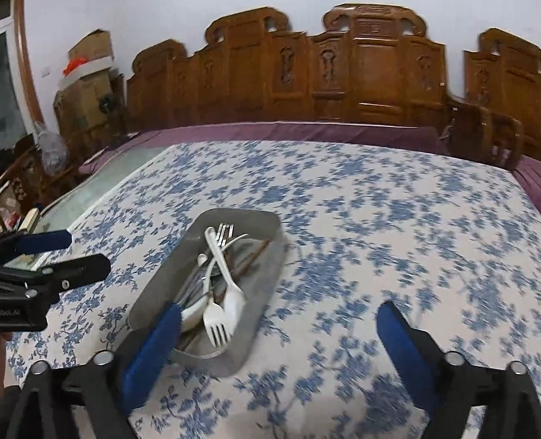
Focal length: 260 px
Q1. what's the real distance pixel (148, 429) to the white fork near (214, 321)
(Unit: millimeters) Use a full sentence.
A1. The white fork near (214, 321) lies at a distance from pixel (148, 429) of about 144 mm.

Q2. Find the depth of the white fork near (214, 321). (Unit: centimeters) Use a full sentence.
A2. In this image, the depth of the white fork near (214, 321) is roughly 25 cm.

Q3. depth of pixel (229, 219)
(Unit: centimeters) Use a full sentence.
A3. The distance between the lens and pixel (229, 219) is 37 cm.

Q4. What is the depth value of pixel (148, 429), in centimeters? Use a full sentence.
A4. Along the camera's viewing axis, pixel (148, 429) is 17 cm out.

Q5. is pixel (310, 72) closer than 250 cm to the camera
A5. yes

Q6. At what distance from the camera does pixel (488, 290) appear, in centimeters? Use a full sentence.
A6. The range from the camera to pixel (488, 290) is 24 cm.

